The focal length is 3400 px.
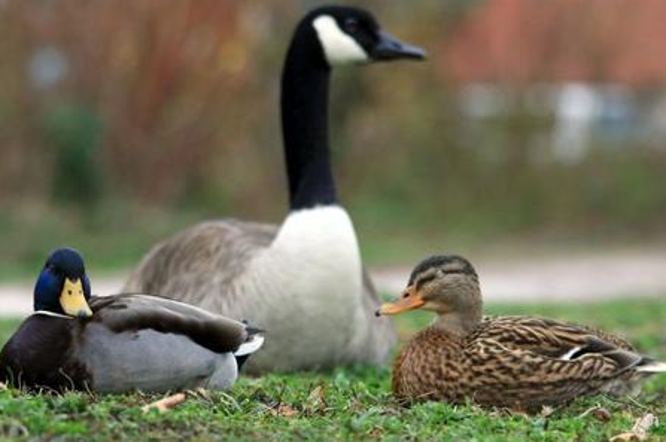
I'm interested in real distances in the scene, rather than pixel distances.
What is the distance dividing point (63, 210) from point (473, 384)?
35.0 metres

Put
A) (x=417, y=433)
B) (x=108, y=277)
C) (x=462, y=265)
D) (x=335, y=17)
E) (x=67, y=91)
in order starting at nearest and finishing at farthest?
1. (x=417, y=433)
2. (x=462, y=265)
3. (x=335, y=17)
4. (x=108, y=277)
5. (x=67, y=91)

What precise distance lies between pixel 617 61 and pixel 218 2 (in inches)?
515

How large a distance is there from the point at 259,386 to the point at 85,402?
2.78 meters

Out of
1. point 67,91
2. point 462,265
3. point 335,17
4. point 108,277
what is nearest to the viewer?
point 462,265

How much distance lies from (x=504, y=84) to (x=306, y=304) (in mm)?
42525

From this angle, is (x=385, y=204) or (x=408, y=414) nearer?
(x=408, y=414)

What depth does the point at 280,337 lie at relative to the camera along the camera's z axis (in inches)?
797

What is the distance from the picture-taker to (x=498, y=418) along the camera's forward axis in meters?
15.9

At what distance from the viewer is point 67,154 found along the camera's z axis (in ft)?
170

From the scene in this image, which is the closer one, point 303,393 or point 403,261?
point 303,393

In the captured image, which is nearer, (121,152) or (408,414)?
(408,414)

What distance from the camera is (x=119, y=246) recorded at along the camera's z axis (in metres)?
48.2

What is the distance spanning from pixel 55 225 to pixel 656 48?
32.9 m

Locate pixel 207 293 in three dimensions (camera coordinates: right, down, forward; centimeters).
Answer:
(-76, 45, 2075)

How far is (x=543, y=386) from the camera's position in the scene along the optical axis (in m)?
16.9

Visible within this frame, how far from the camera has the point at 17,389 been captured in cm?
1625

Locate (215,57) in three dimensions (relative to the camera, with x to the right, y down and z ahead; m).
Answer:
(-1.96, -2.73, 56.55)

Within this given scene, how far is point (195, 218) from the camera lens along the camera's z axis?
53.7m

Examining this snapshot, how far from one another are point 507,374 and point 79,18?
39387 millimetres

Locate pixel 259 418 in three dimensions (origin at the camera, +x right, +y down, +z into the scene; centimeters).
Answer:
(-33, 89, 1527)

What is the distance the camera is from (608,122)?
65749 mm

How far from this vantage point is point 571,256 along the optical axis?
54.7 m
